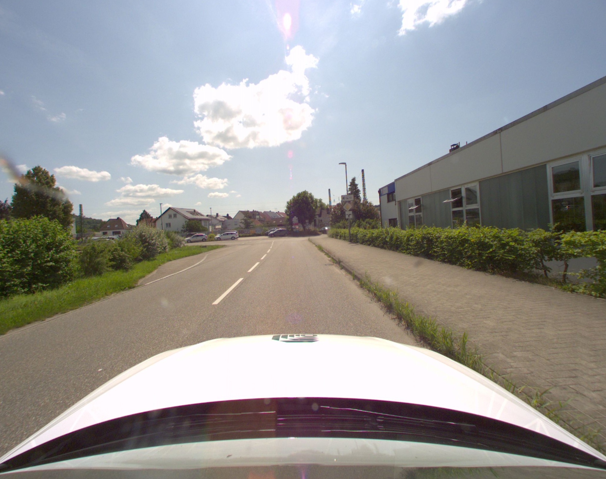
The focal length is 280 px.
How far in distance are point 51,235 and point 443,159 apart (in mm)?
16571

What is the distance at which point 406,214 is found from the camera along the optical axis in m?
18.8

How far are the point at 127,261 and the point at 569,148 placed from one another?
17.8m

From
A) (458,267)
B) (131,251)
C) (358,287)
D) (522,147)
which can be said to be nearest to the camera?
(358,287)

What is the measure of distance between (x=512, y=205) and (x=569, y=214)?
1564mm

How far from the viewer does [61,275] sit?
31.8ft

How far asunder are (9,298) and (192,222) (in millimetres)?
75423

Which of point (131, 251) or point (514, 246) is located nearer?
point (514, 246)

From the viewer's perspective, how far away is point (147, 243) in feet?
64.0

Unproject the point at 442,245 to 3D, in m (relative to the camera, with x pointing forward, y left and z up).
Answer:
(9.04, -4.42, -0.17)

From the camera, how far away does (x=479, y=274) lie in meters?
6.73

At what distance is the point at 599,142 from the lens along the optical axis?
6770 mm

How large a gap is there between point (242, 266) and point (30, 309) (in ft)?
23.2

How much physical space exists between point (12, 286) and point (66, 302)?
2872 mm

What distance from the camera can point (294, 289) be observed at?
7.05 metres

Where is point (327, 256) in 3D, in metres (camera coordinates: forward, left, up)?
(14.66, -1.22, -0.88)

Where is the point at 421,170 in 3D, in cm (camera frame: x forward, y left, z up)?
(1585, -663, 386)

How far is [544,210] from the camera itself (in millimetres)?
8599

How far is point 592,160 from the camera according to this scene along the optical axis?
7129mm

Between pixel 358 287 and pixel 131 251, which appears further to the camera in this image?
pixel 131 251

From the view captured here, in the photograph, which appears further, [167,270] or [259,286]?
[167,270]

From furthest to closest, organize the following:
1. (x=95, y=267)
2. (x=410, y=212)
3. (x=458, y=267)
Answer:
(x=410, y=212), (x=95, y=267), (x=458, y=267)

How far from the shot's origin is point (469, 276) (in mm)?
6664
